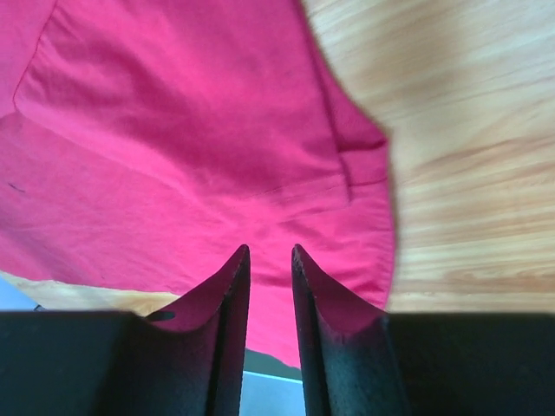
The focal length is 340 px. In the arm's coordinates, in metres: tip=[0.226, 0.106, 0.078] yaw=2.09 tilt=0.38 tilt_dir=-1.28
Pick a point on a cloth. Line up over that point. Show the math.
Cloth: at (176, 132)
Where the gripper would land: (310, 173)
Gap right in the image ≈ -0.083 m
Gap up in the image ≈ 0.010 m
Image right, in the arm's axes = (cos(yaw), sin(yaw)) = (cos(2.09), sin(2.09)) = (-0.496, 0.868)
Image up, in the arm's axes = (-sin(yaw), cos(yaw)) = (-0.868, -0.496)
Move = gap right × image right + gap up × image up = -0.083 × (-0.496, 0.868) + 0.010 × (-0.868, -0.496) = (0.032, -0.077) m
Target = tip + move = (0.226, 0.106) + (0.032, -0.077) = (0.258, 0.029) m
Length of the move = √(0.032² + (-0.077)²) = 0.083 m
Lined up already (within 0.02 m)? 0.083 ≥ 0.02, so no
